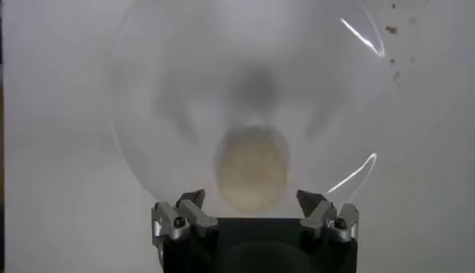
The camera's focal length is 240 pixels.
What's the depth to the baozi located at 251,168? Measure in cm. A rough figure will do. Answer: Close to 28cm.
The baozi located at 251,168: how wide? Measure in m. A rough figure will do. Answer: The baozi located at 251,168: about 0.08m.
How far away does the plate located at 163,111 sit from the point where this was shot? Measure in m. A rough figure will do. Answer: I'd say 0.27m.
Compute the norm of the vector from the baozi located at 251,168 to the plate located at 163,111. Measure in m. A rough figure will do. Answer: Roughly 0.12m.
